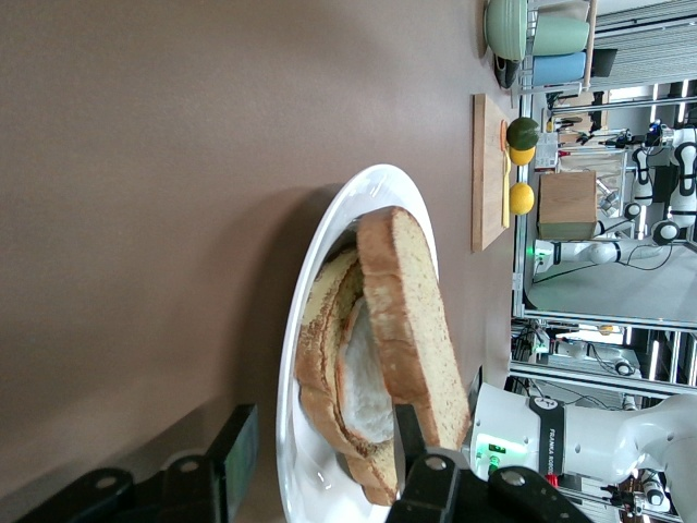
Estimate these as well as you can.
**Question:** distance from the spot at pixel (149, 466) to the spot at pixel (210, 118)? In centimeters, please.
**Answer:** The distance is about 12.5 cm.

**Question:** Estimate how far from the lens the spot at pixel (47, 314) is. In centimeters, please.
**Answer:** Estimated at 10.9 cm.

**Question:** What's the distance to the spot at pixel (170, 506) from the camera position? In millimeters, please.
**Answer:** That's 92 mm.

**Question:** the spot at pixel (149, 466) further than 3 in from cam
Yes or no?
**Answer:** yes

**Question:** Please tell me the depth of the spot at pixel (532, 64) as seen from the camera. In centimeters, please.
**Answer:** The camera is 96.8 cm from the spot at pixel (532, 64).

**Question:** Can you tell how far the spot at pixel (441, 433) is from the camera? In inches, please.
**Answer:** It's roughly 7.9 in from the lens.

